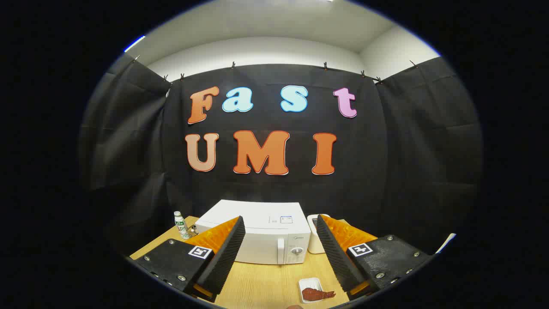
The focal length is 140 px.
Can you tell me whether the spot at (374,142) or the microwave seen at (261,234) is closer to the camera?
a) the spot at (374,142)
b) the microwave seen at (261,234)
b

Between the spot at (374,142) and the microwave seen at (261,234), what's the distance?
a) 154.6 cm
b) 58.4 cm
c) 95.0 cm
c

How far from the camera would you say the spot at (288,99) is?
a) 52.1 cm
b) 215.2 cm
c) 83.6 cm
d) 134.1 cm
c

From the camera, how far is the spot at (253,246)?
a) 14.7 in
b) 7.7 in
a

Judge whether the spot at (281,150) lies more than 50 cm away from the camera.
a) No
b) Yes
b

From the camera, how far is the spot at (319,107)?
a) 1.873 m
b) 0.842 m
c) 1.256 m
b

